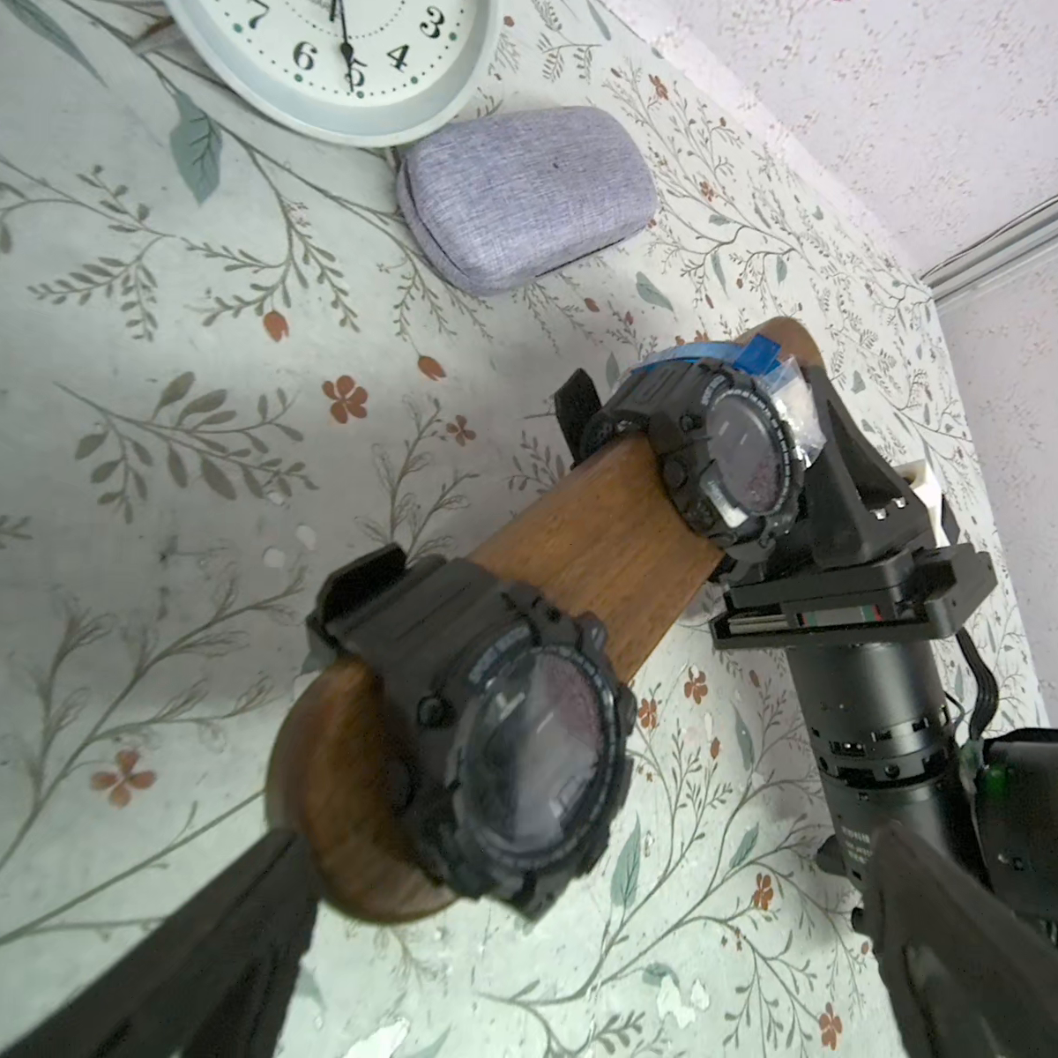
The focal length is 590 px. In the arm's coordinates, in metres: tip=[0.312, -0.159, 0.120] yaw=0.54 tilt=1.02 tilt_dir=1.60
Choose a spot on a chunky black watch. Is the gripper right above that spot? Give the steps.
Chunky black watch: pixel (522, 733)
Going straight down, the gripper lands at: (561, 851)
Gap right in the picture: about -0.009 m
Gap up in the picture: about 0.018 m
Picture right, in the arm's axes = (cos(yaw), sin(yaw)) = (cos(0.54), sin(0.54)) = (0.858, 0.514)
Picture up, in the arm's axes = (-sin(yaw), cos(yaw)) = (-0.514, 0.858)
Move = gap right * picture right + gap up * picture up = -0.009 * (0.858, 0.514) + 0.018 * (-0.514, 0.858) = (-0.017, 0.011) m
Target = tip + move = (0.312, -0.159) + (-0.017, 0.011) = (0.295, -0.148) m
Length of the move = sqrt((-0.017)^2 + 0.011^2) = 0.02025 m
Lined up (within 0.02 m)? 0.02025 >= 0.02, so no
